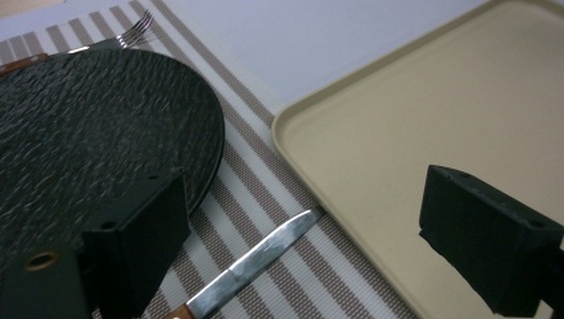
Question: Work out which of point <173, 64> and point <174, 249> is closer to the camera.
Answer: Point <174, 249>.

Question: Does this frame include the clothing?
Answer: No.

Question: Which of point <510, 125> and point <214, 208> is at the front, depth-wise?
Answer: Point <214, 208>.

Question: I wonder if the steel knife is further away from the camera than point <515, 28>. Write N/A for anything that's not in the picture.
Answer: No.

